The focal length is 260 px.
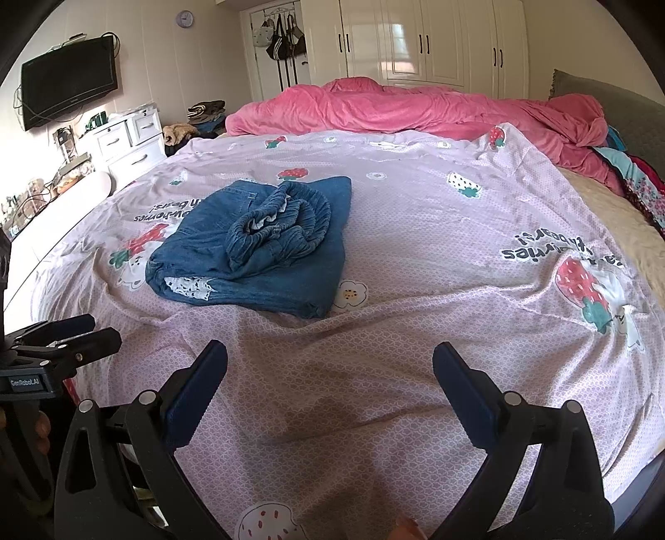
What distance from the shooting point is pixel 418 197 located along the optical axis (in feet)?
1.108

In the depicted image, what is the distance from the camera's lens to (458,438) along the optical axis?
11.0 centimetres

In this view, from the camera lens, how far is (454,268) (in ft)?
0.742

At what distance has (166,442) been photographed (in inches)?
1.97

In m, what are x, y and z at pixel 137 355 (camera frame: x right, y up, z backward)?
(-0.174, -0.074, -0.172)

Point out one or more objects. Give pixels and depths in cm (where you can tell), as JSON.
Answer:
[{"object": "wall-mounted television", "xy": [69, 80]}, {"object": "crumpled pink blanket", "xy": [415, 108], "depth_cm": 65.1}, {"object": "white dresser", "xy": [129, 137]}, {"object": "gathered elastic waistband", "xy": [286, 229], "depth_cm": 22.7}]

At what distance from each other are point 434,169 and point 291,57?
10.785 ft

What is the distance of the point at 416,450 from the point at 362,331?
0.089 meters

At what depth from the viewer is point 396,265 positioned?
0.236m

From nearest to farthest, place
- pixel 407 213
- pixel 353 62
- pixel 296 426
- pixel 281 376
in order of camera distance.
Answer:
pixel 296 426 → pixel 281 376 → pixel 407 213 → pixel 353 62

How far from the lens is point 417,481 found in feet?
0.321

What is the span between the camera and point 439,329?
6.77 inches

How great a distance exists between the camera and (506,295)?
187 millimetres

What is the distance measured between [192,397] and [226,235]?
164 millimetres

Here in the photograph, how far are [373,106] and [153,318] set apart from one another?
2.704 ft

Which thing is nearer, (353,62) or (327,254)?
(327,254)

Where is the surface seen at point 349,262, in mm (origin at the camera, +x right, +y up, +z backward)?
(18, 10, -242)

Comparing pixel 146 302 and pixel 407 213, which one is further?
pixel 407 213
